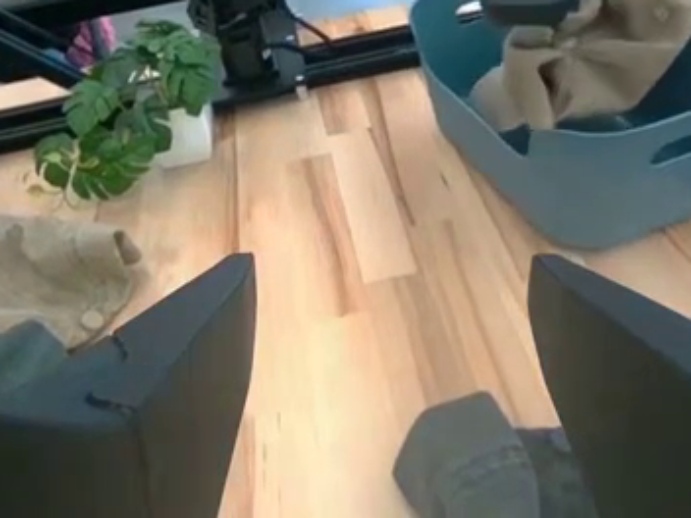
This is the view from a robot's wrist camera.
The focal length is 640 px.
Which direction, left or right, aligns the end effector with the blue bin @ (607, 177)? right
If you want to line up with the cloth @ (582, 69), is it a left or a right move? right
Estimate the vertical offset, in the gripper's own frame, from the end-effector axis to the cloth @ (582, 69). down: 0.034 m
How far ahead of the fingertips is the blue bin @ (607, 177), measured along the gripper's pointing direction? 0.280 m
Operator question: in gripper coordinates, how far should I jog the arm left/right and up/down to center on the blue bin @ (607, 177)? right: 0.159 m; down: 0.089 m
